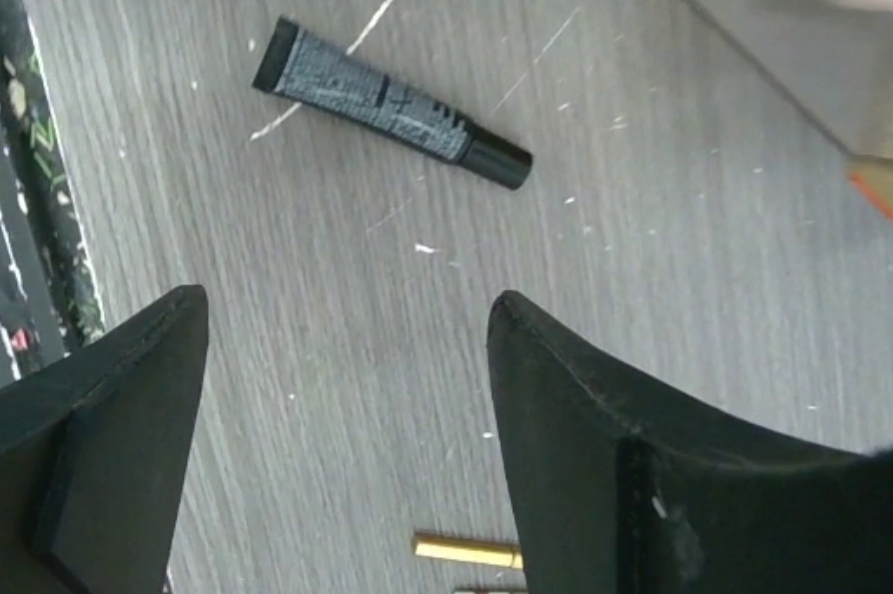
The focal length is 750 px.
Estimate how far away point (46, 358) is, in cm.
25.4
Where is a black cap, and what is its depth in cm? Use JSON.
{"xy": [492, 158], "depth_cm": 26.4}
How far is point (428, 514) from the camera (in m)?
0.290
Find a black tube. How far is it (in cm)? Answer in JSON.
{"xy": [313, 75], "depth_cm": 25.2}
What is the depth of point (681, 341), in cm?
29.6
